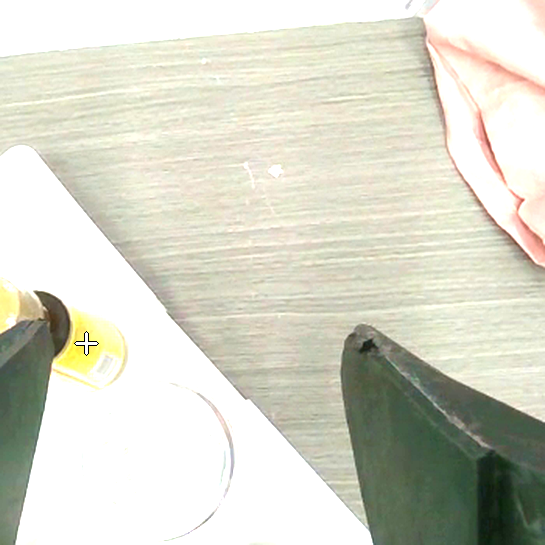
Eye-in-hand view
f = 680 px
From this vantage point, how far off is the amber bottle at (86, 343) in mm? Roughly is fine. 335 mm.
